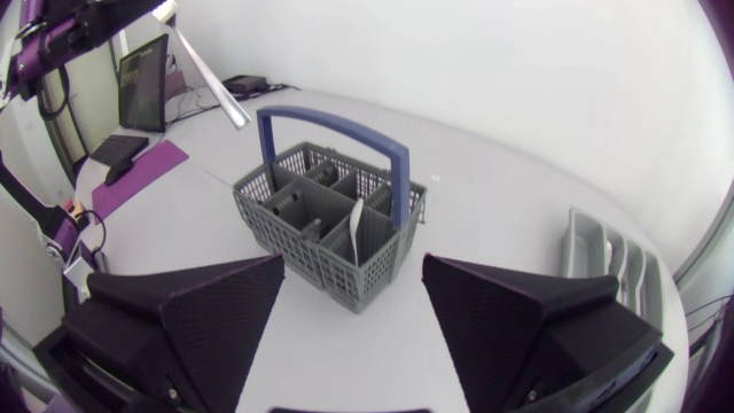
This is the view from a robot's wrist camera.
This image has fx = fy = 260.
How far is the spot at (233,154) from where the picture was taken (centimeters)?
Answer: 62.6
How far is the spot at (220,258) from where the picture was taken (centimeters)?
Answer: 37.6
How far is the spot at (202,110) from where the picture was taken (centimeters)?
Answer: 91.0
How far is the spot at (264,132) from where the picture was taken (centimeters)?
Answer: 33.2
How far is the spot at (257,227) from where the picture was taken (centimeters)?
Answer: 34.8
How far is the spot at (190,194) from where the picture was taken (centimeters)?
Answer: 50.2
